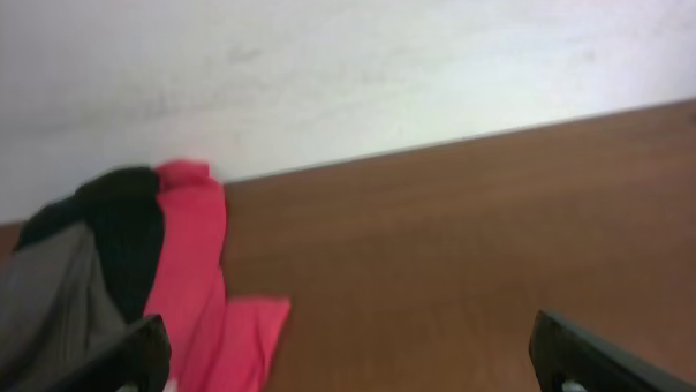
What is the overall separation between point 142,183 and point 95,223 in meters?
0.072

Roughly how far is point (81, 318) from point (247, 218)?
200mm

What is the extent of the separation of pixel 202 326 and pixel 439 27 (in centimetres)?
42.2

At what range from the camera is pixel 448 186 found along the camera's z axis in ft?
1.579

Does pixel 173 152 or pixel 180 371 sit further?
pixel 173 152

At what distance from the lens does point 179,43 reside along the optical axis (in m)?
0.423

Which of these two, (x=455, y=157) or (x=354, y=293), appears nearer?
(x=354, y=293)

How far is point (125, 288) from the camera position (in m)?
0.383

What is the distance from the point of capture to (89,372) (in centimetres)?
6.7

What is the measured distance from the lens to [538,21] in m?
0.461

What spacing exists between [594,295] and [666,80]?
40.7cm

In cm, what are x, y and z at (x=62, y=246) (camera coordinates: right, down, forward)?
(-31.8, 5.6, 41.6)

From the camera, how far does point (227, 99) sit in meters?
0.472

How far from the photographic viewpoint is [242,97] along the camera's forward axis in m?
0.472

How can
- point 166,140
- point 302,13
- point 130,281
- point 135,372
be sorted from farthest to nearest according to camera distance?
point 166,140
point 302,13
point 130,281
point 135,372

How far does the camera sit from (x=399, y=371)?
0.311 m

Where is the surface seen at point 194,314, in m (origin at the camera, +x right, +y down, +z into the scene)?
(-0.148, 0.114, 0.360)

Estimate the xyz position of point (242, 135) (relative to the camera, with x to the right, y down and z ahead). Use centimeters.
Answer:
(-14.2, -8.1, 50.6)

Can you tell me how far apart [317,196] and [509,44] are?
31.6 centimetres

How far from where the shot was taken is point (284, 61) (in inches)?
17.77

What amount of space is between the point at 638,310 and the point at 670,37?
40.2 centimetres

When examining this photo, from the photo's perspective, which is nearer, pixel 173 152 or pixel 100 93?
pixel 100 93

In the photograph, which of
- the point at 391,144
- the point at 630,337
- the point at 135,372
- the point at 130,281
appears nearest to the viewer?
the point at 135,372
